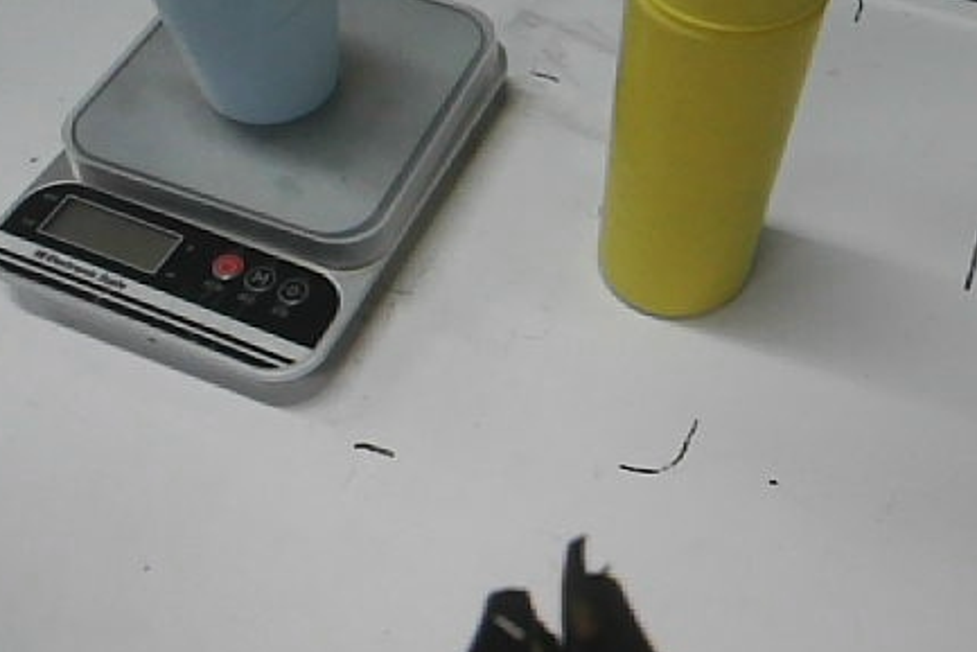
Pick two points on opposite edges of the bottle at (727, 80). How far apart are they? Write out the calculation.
Real size ≈ 5.7 cm
Edges: (620, 67), (799, 90)
Size in the image = √((799 − 620)² + (90 − 67)²) = 180 px
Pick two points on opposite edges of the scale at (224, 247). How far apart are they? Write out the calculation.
Real size ≈ 14.7 cm
Edges: (109, 72), (401, 252)
Size in the image = √((401 − 109)² + (252 − 72)²) = 343 px
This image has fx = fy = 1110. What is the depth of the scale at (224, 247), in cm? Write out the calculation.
Depth = focal length × real size / size in the image = 1110 × 14.7 / 343 = 47.6 cm
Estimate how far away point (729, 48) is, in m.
0.331
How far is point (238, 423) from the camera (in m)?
0.417
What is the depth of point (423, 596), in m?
0.379
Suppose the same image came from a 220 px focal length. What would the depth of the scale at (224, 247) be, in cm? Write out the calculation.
Depth = focal length × real size / size in the image = 220 × 14.7 / 343 = 9.4 cm
